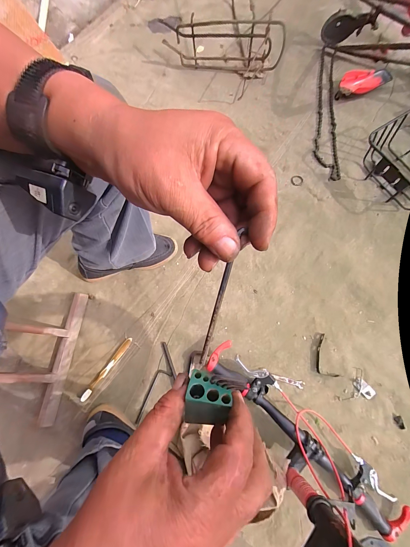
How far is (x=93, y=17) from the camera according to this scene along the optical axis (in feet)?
3.158

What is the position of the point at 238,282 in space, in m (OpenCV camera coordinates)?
(0.095, 0.024, 0.691)

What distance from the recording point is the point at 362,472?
0.546 meters

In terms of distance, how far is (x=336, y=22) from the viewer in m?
0.738

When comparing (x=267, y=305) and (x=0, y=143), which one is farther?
(x=267, y=305)

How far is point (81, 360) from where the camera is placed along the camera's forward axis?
2.082 feet

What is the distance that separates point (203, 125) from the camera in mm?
145

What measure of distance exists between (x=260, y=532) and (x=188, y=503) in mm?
632

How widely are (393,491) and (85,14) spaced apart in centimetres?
180.1

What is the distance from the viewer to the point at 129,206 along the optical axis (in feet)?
1.421

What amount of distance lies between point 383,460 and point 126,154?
825 millimetres

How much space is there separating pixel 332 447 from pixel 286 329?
29.0 cm

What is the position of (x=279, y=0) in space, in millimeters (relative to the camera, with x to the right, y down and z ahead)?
(263, -963, 866)

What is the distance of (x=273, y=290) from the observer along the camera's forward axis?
2.253 ft

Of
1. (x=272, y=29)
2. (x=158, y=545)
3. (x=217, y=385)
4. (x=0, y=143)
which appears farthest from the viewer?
(x=272, y=29)

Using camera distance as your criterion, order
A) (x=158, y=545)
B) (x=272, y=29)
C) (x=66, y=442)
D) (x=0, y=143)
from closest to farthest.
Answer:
(x=158, y=545) → (x=0, y=143) → (x=66, y=442) → (x=272, y=29)

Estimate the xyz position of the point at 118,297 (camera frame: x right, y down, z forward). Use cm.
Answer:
(-24.5, 6.8, 69.0)

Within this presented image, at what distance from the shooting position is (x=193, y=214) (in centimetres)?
15.0

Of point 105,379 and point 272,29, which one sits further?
point 272,29

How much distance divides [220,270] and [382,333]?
46.1cm

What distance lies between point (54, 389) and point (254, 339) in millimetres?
512

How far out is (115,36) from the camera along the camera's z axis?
0.932 m

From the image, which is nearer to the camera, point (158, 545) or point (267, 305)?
point (158, 545)
